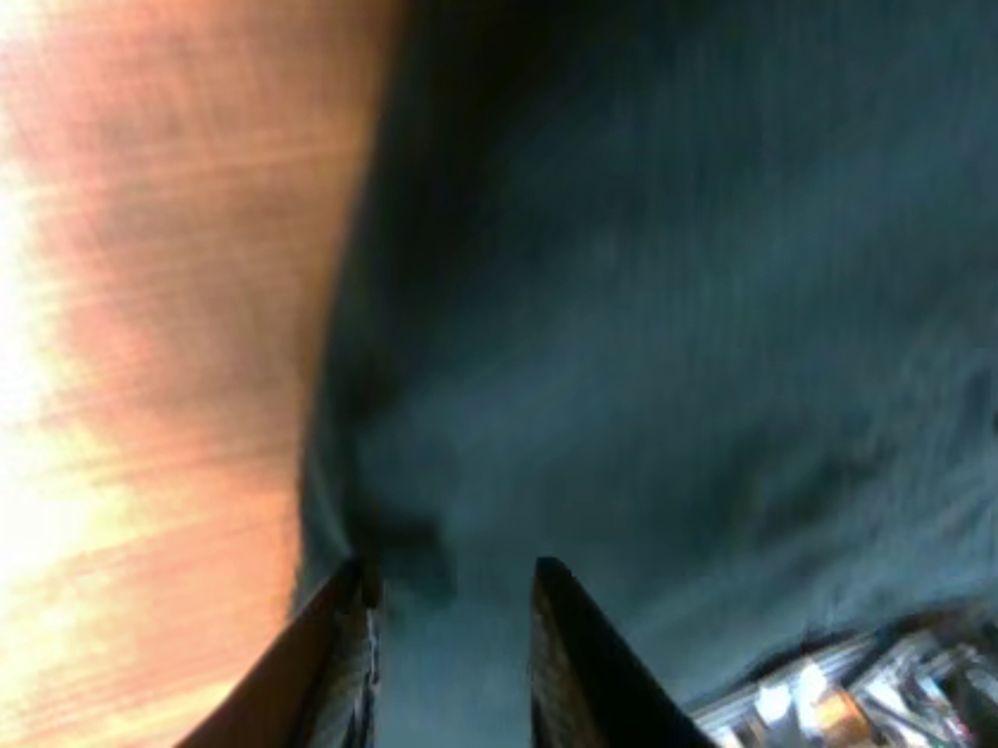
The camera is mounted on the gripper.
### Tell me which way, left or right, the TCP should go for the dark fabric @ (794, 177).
Right.

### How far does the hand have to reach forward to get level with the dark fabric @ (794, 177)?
Approximately 0.051 m.

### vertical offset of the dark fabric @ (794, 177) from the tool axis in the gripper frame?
0.038 m up.

